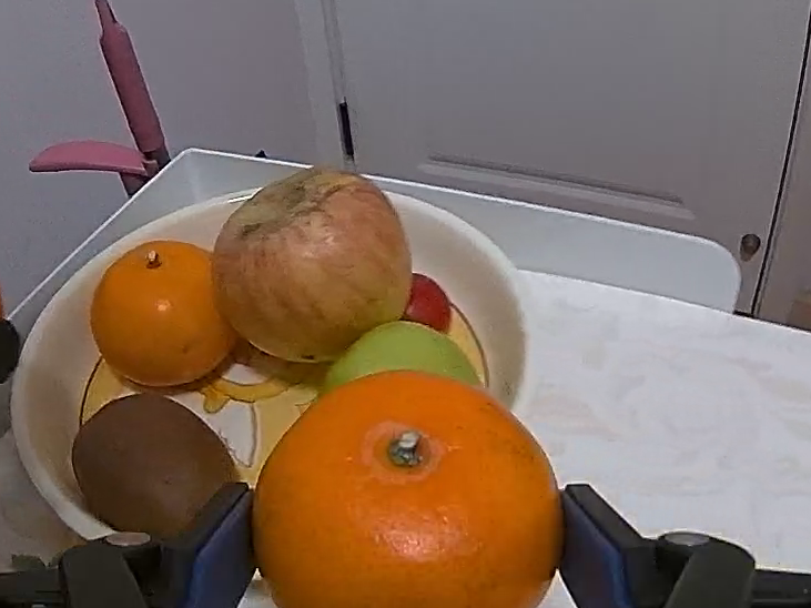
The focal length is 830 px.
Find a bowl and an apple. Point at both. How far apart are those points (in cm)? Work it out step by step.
Bowl: at (47, 355), depth ≈ 31.0 cm
Apple: at (313, 266), depth ≈ 26.5 cm
Gap across the image ≈ 11.7 cm
Depth gap = 31.0 - 26.5 = 4.5 cm
Total distance = √(gap across the image² + depth gap²) = √(11.7² + 4.5²) = 12.5 cm
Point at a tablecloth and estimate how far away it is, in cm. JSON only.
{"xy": [779, 422], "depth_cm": 29.3}
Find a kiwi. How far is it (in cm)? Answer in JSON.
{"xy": [152, 463], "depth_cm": 25.2}
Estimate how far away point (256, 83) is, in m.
1.275
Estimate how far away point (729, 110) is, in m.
1.148
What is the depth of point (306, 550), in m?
0.118
